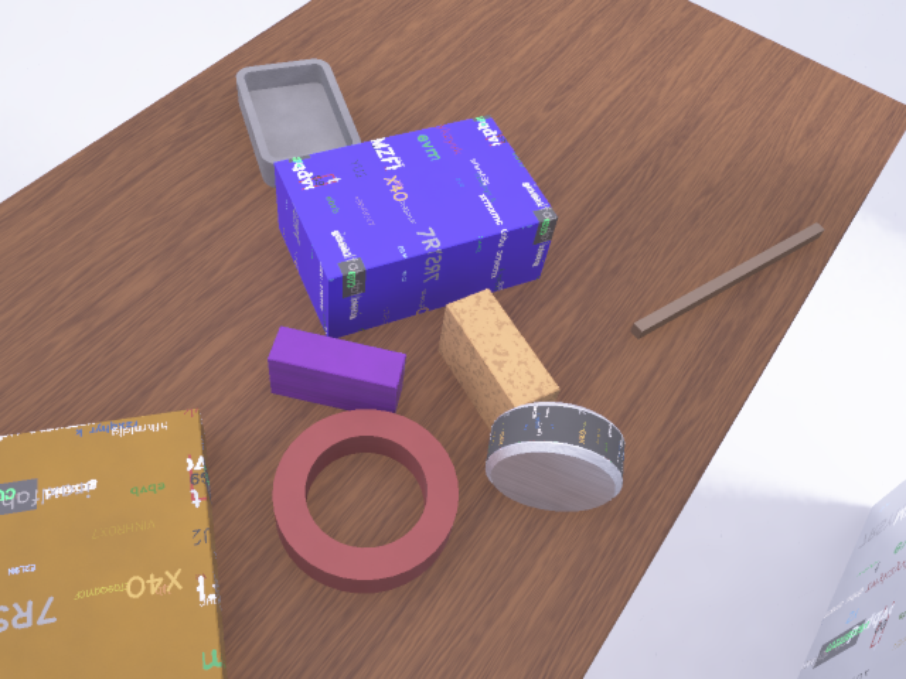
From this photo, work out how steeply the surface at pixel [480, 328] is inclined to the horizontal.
0 degrees
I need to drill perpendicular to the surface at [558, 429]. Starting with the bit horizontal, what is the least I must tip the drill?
81 degrees
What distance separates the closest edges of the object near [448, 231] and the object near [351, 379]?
0.025 m
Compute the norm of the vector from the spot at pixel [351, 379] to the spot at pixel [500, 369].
0.097 m
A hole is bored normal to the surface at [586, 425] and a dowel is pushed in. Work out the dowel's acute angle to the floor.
76 degrees
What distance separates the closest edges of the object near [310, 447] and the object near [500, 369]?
0.043 m
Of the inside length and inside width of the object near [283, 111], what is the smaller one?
0.069 m
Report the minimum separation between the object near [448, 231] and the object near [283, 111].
0.036 m
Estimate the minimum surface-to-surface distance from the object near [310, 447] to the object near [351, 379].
0.007 m
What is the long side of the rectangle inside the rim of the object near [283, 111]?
0.108 m
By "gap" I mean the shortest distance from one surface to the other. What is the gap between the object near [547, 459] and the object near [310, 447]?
0.019 m
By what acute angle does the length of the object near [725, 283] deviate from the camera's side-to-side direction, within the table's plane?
35 degrees
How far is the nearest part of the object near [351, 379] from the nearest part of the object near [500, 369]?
0.039 m
